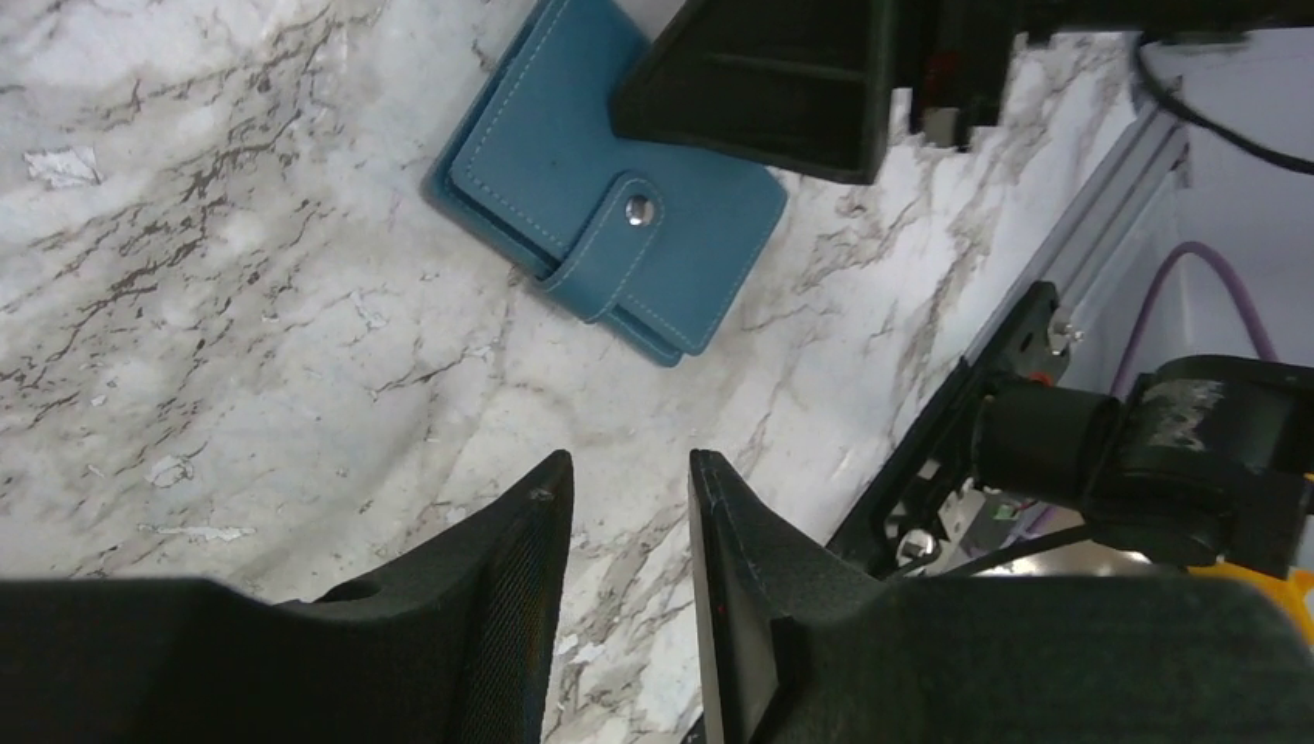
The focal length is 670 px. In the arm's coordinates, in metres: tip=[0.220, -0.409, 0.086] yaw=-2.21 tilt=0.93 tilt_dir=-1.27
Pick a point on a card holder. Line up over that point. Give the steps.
Card holder: pixel (636, 220)
Where the gripper would land: (493, 410)
Gap right in the picture: about 0.042 m
Gap up in the picture: about 0.056 m
Picture right, in the arm's axes = (cos(yaw), sin(yaw)) = (cos(-2.21), sin(-2.21)) = (-0.597, -0.803)
Picture up, in the arm's axes = (-sin(yaw), cos(yaw)) = (0.803, -0.597)
Move = gap right * picture right + gap up * picture up = 0.042 * (-0.597, -0.803) + 0.056 * (0.803, -0.597) = (0.020, -0.067) m
Target = tip + move = (0.220, -0.409) + (0.020, -0.067) = (0.240, -0.476) m
Length of the move = sqrt(0.020^2 + (-0.067)^2) = 0.070 m
Lined up already (within 0.02 m)? 0.070 >= 0.02, so no
